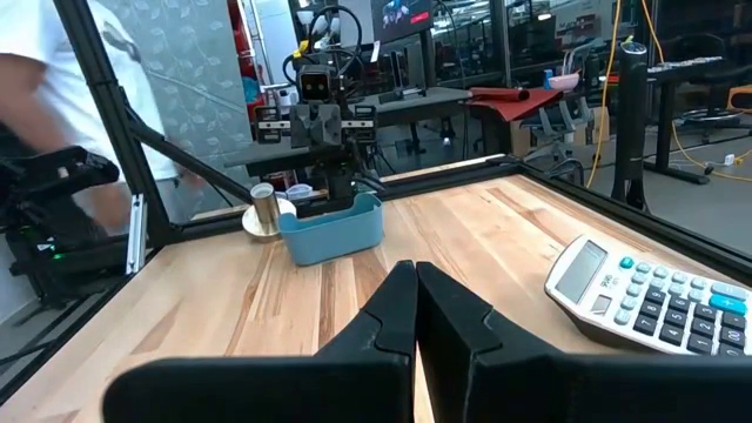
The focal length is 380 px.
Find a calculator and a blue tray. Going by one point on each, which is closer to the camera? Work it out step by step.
Calculator: pixel (638, 303), depth ≈ 32.3 cm
Blue tray: pixel (343, 233), depth ≈ 54.0 cm
Compare the depths: 32.3 < 54.0
Answer: calculator
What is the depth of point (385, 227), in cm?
63.8
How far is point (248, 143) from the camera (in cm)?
221.1
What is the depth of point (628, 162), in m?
2.31
